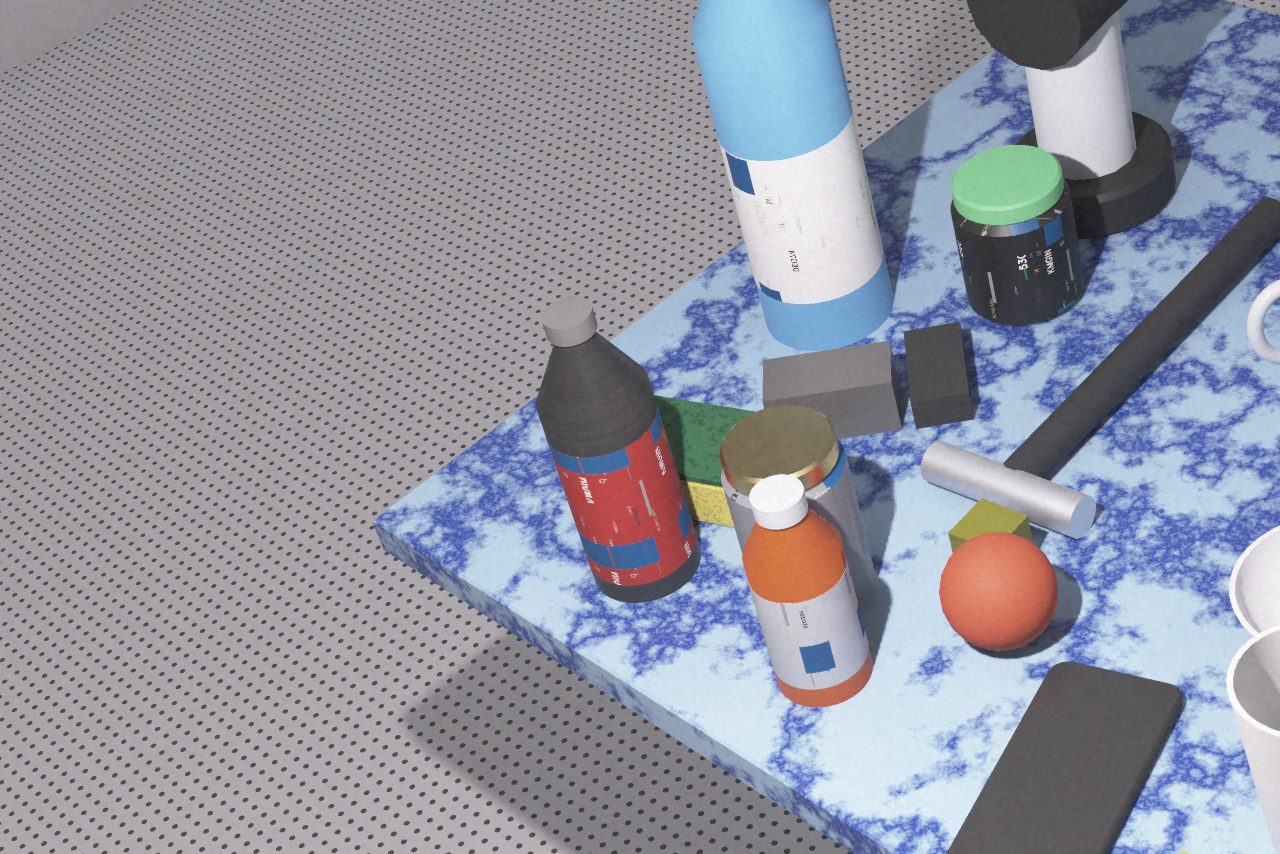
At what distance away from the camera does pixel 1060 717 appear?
4.536 ft

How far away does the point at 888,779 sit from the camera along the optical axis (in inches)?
54.68

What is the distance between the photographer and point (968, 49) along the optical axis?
3.261 metres

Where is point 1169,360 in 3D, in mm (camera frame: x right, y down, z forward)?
(334, -42, 1600)

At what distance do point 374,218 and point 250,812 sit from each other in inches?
39.94

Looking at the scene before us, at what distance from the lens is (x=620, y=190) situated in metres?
3.203

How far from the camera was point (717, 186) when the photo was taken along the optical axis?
3.158 m

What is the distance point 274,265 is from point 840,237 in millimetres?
1731

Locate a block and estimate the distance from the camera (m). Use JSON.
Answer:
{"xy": [938, 375], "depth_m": 1.607}

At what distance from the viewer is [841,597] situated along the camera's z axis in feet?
4.599

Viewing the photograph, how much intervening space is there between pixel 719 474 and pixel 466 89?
2.011 m

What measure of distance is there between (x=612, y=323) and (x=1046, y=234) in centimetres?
141.0

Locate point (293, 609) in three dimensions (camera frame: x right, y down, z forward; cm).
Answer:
(-37.3, 19.6, 273.2)

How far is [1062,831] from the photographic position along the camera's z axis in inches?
52.05

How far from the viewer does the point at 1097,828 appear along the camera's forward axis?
4.325ft

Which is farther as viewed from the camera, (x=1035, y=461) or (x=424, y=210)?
(x=424, y=210)

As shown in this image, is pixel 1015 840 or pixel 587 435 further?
pixel 587 435

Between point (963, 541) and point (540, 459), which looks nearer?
point (963, 541)
